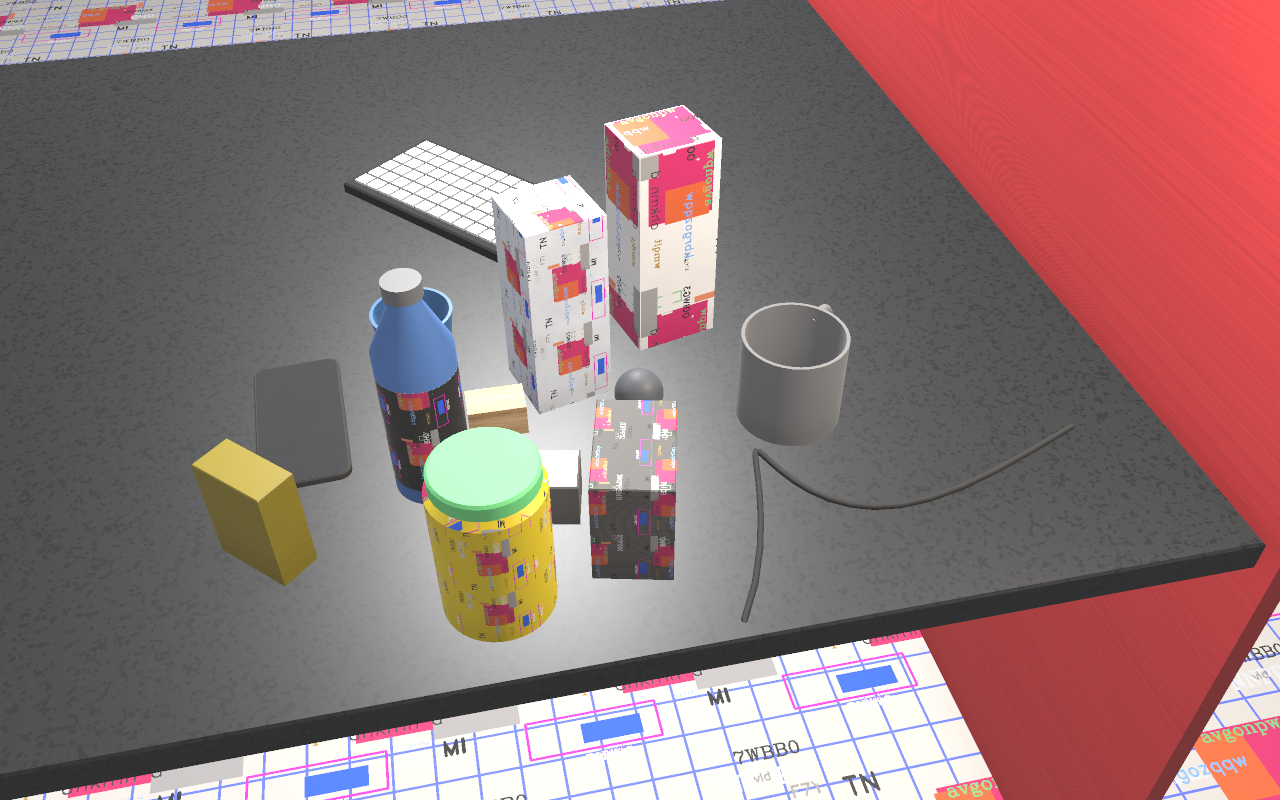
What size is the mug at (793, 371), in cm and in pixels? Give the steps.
Physical size ≈ 12.4 cm
Edges: (788, 445), (798, 303)
Size in pixels = √((798 − 788)² + (445 − 303)²) = 142 px
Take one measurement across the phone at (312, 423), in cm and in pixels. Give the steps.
Physical size ≈ 7.6 cm
Edges: (255, 430), (345, 419)
Size in pixels = √((345 − 255)² + (430 − 419)²) = 91 px
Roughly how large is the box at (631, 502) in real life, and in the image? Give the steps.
Physical size ≈ 13.3 cm
Edges: (630, 578), (633, 400)
Size in pixels = √((633 − 630)² + (578 − 400)²) = 178 px
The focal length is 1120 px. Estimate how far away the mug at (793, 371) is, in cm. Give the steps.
Distance = focal length × physical size ÷ size in pixels = 1120 × 12.4 ÷ 142 = 97.8 cm
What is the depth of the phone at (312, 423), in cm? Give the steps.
Distance = focal length × physical size ÷ size in pixels = 1120 × 7.6 ÷ 91 = 93.5 cm
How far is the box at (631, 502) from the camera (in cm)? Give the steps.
Distance = focal length × physical size ÷ size in pixels = 1120 × 13.3 ÷ 178 = 83.7 cm
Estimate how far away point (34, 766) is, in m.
0.727
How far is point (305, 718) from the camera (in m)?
0.754
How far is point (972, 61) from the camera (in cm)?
123.7
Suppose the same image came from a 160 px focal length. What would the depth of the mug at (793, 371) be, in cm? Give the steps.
Distance = focal length × physical size ÷ size in pixels = 160 × 12.4 ÷ 142 = 14.0 cm
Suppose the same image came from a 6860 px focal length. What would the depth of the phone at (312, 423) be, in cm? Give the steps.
Distance = focal length × physical size ÷ size in pixels = 6860 × 7.6 ÷ 91 = 572.9 cm
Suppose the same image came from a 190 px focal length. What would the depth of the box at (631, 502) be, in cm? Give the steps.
Distance = focal length × physical size ÷ size in pixels = 190 × 13.3 ÷ 178 = 14.2 cm
